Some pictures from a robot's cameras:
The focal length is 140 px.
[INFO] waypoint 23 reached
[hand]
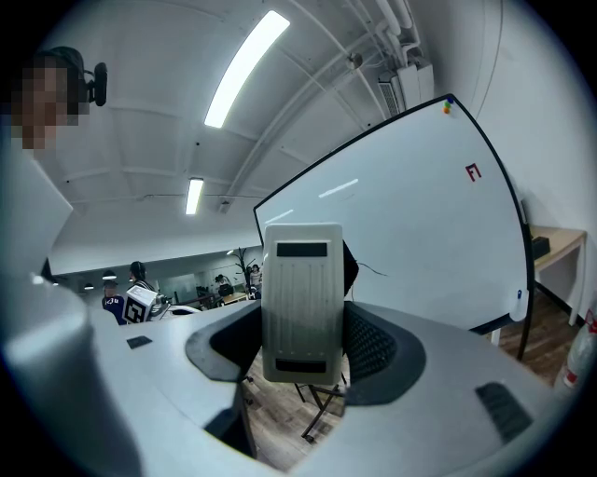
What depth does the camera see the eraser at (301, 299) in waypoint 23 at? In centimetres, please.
9.0
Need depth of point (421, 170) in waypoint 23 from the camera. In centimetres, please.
39.1
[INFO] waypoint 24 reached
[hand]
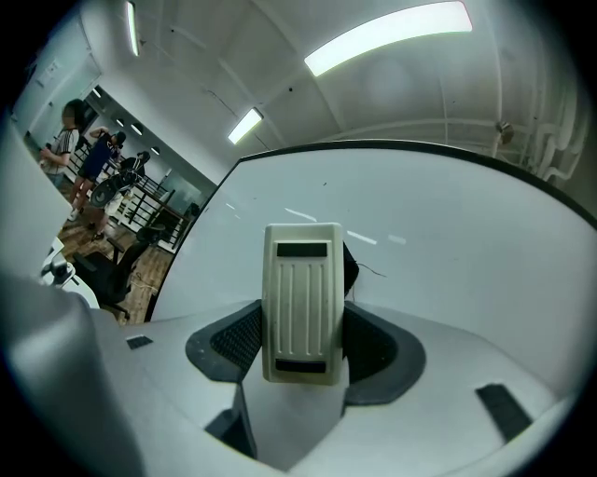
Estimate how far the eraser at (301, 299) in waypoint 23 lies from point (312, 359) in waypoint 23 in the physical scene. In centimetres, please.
4.5
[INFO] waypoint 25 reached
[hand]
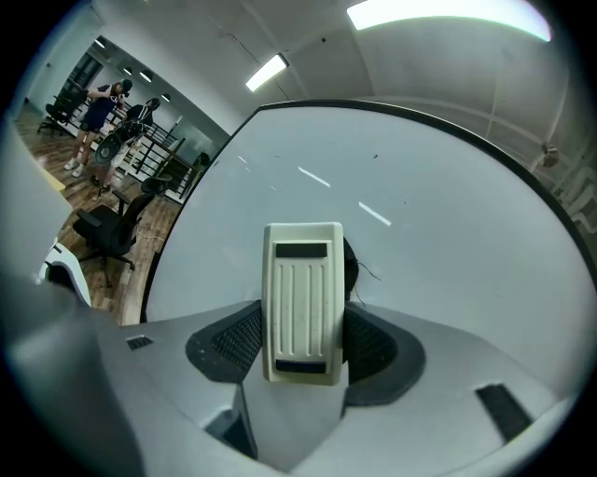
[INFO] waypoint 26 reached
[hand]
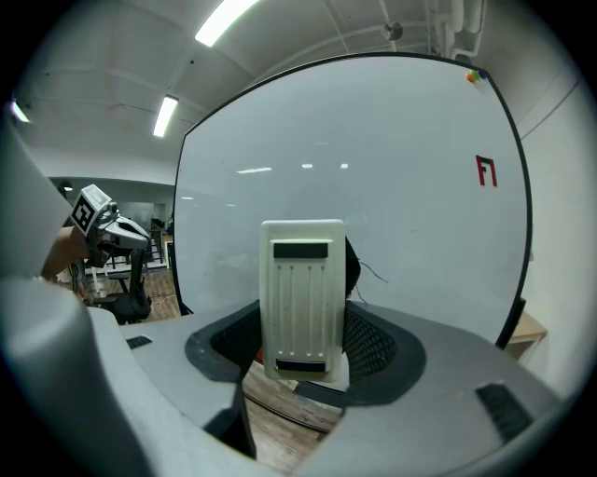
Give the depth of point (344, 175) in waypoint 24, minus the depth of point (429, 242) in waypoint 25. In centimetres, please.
9.7
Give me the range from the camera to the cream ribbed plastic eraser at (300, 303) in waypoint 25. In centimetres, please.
8.4
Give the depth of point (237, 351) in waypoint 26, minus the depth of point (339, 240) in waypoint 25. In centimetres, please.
-3.7
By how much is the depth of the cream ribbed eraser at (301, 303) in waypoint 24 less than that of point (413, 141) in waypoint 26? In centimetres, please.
10.0
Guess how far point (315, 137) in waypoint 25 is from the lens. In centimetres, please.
18.6
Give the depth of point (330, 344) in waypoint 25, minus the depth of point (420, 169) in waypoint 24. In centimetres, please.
-6.1
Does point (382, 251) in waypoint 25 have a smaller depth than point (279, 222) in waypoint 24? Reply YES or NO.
YES
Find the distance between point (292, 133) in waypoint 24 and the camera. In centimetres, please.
265.4
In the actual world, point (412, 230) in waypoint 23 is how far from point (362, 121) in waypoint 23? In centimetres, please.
332.4
